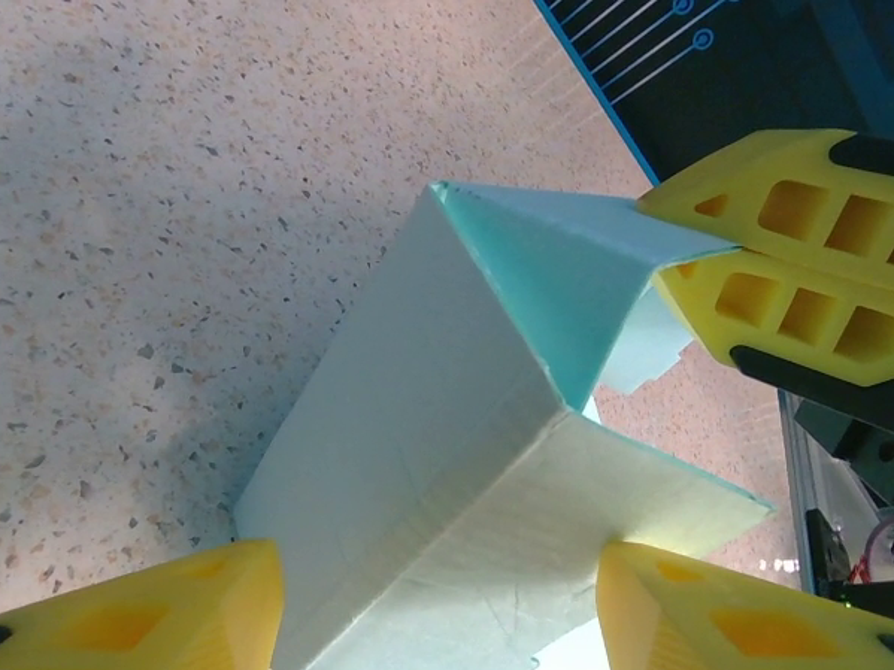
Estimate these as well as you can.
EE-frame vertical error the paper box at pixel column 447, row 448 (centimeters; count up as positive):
+2
